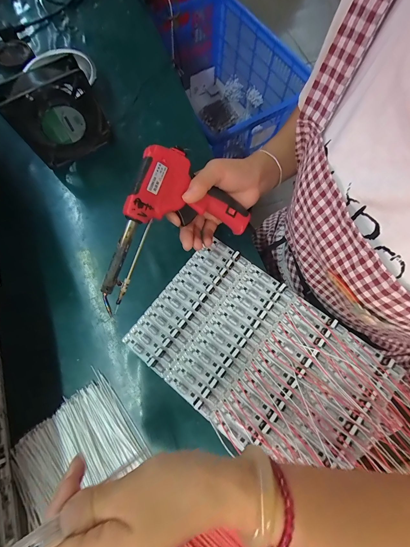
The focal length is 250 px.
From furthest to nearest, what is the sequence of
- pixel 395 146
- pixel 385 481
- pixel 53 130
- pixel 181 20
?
1. pixel 181 20
2. pixel 53 130
3. pixel 385 481
4. pixel 395 146

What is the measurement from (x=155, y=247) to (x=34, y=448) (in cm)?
28.4

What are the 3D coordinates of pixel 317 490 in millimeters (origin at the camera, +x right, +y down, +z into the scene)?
(88, 170, 205)

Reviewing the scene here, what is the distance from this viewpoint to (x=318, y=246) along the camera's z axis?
264mm

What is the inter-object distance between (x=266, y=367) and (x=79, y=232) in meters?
0.336

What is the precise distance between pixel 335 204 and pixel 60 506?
1.021ft

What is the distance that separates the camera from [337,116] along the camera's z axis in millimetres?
224

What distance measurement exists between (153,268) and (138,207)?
128 millimetres

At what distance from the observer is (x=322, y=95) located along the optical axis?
230 mm

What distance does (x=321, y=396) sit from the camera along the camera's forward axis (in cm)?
31.1

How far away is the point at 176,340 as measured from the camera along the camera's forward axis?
1.111 ft

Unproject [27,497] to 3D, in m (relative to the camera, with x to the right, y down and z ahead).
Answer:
(-0.203, 0.256, 0.294)

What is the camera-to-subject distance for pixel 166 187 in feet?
0.912

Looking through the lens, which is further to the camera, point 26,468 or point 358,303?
point 26,468

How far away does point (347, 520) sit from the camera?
187 millimetres

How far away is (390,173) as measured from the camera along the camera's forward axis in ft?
0.617

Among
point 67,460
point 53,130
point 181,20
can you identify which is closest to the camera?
point 67,460

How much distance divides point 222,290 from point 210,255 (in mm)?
53

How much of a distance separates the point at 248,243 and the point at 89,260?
0.241m

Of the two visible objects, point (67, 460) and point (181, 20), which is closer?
point (67, 460)

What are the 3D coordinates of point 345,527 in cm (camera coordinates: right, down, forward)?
(9.8, 17.7, 18.4)

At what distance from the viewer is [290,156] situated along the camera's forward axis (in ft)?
1.115

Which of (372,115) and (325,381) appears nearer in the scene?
(372,115)
